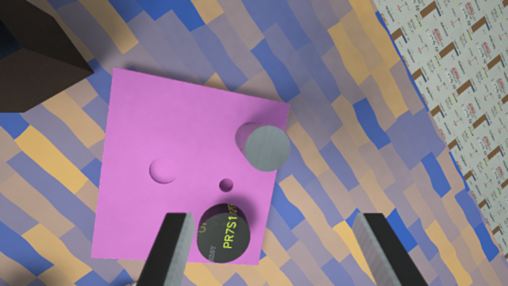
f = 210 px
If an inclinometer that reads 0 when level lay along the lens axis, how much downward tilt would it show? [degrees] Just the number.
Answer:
77
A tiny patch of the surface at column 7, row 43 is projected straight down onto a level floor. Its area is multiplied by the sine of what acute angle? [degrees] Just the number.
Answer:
90
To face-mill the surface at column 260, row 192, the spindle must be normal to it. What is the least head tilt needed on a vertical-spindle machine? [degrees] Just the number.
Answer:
0
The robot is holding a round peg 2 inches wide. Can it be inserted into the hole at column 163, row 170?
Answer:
No
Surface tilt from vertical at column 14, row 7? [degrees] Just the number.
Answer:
0
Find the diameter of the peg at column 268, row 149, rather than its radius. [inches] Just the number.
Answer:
1
